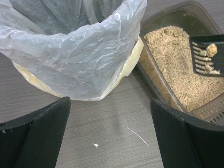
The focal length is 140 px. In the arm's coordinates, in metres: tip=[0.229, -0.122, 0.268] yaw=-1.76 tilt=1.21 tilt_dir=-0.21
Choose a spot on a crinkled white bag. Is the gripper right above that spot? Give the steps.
Crinkled white bag: pixel (80, 55)
Where the gripper would land: (105, 119)
Gap right in the image ≈ -0.034 m
Gap up in the image ≈ 0.051 m
Image right, in the arm's axes = (cos(yaw), sin(yaw)) = (cos(-1.76), sin(-1.76)) = (-0.188, -0.982)
Image up, in the arm's axes = (-sin(yaw), cos(yaw)) = (0.982, -0.188)
Move = gap right * image right + gap up * image up = -0.034 * (-0.188, -0.982) + 0.051 * (0.982, -0.188) = (0.056, 0.024) m
Goal = tip + move = (0.229, -0.122) + (0.056, 0.024) = (0.285, -0.098) m
Distance to move = sqrt(0.056^2 + 0.024^2) = 0.061 m
Lined up (within 0.02 m)? 0.061 >= 0.02, so no
